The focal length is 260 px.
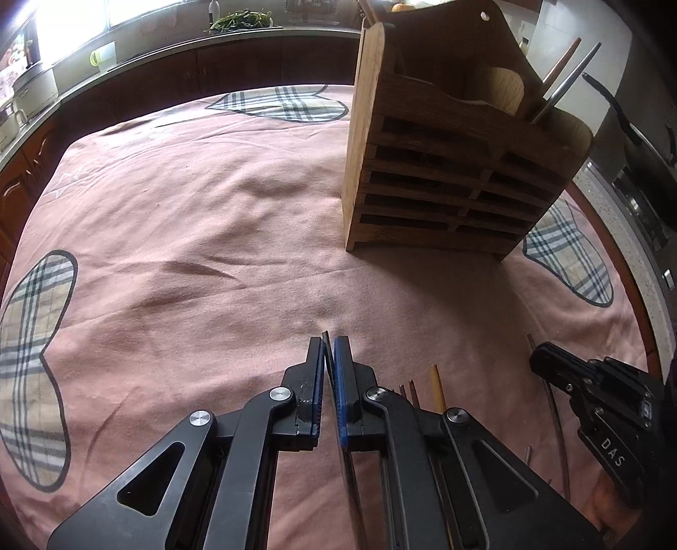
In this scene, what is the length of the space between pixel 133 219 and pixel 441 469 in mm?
246

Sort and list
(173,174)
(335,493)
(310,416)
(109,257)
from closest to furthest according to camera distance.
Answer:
(310,416) < (335,493) < (109,257) < (173,174)

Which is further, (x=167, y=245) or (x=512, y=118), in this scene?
(x=167, y=245)

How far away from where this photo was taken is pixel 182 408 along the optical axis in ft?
0.358

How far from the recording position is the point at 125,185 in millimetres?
192

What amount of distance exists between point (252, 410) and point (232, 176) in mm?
193

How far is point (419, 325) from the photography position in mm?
148

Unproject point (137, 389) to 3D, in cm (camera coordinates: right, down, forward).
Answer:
(-10.5, 6.3, 10.8)

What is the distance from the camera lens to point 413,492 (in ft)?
0.125

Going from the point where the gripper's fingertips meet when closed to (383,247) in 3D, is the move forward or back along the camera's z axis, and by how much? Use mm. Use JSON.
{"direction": "forward", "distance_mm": 46}

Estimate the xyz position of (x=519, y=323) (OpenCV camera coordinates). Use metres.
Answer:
(0.147, 0.035, 0.156)

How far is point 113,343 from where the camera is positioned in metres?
0.118

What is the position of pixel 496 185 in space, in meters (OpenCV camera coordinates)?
(0.099, -0.054, 0.122)

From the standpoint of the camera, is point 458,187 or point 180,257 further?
point 180,257

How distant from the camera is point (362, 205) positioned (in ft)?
0.463

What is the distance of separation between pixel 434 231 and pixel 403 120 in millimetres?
84

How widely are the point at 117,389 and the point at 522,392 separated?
10.04 inches

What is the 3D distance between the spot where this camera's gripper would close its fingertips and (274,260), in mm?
65

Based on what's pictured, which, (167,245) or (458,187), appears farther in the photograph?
(167,245)

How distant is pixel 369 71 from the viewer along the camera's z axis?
93 mm

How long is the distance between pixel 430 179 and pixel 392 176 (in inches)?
0.90

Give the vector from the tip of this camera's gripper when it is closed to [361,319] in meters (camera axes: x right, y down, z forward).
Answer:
(0.021, -0.011, 0.018)

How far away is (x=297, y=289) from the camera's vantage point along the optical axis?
0.509 feet

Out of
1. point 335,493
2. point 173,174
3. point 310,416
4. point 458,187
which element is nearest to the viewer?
point 310,416

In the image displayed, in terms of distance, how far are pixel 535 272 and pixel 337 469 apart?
0.228 metres

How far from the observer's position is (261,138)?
0.238 m

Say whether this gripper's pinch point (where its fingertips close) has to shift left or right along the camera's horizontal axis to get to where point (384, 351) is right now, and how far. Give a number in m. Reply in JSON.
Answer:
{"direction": "right", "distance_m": 0.033}
